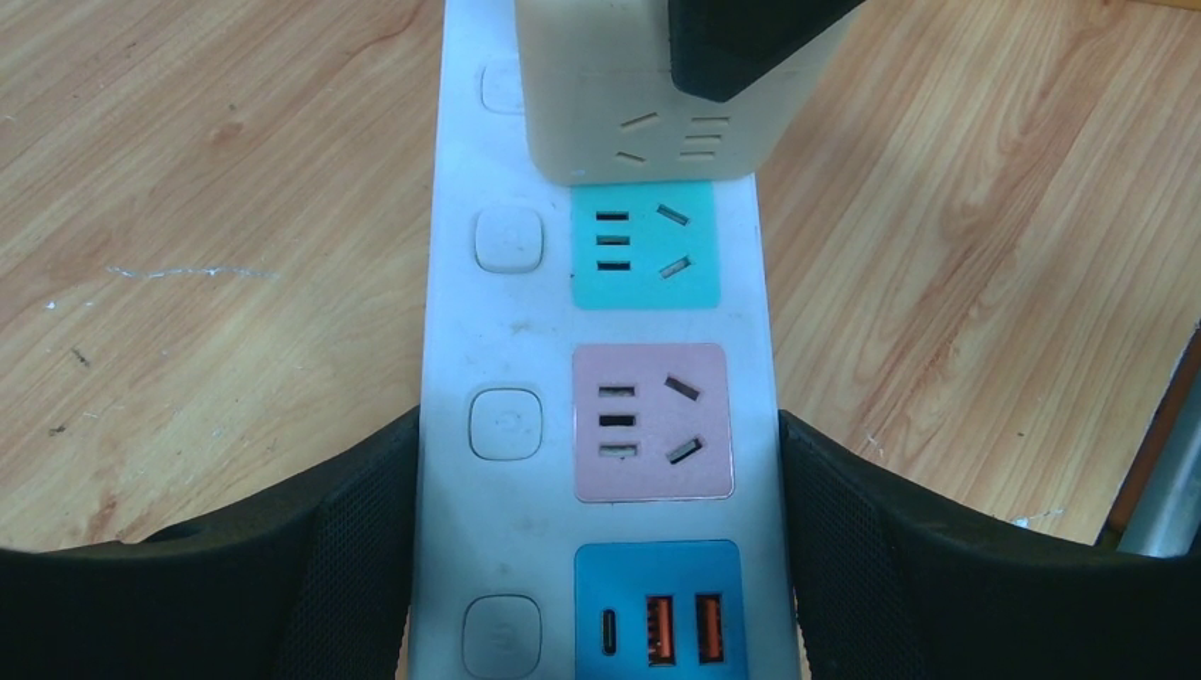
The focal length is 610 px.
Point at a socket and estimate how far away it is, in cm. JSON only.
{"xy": [647, 388], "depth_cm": 13.0}
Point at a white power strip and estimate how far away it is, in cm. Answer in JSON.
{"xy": [557, 544], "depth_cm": 12.1}
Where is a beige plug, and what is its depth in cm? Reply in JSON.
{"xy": [619, 128], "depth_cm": 12.0}
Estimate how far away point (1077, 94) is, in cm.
20.1
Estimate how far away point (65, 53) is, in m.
0.177
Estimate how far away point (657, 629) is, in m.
0.118
